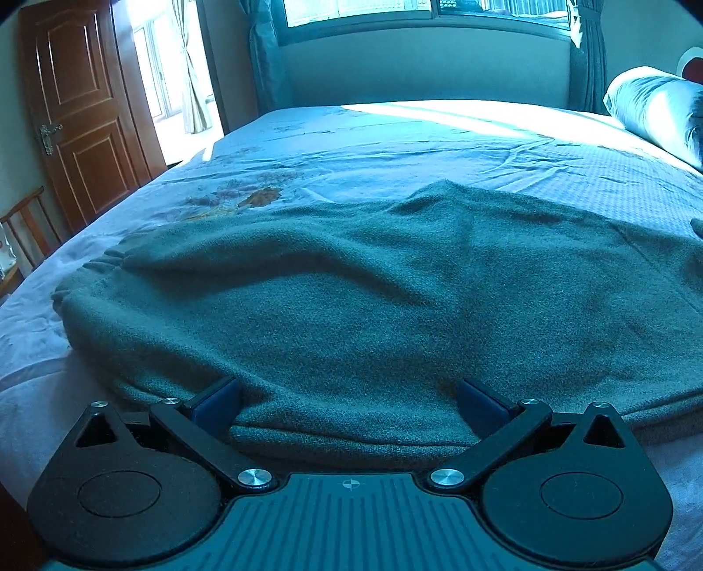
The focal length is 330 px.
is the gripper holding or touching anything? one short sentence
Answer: Its open fingers are at the near edge of the folded cloth and may be touching it, but they aren't clamped on anything.
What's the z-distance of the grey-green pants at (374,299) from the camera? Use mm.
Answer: 184 millimeters
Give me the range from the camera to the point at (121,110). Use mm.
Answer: 1511 millimeters
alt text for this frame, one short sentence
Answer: A gripper in front of folded fabric laid out on a bed in a sunlit bedroom.
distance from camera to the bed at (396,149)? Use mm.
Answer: 468 millimeters
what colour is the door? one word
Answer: Brown
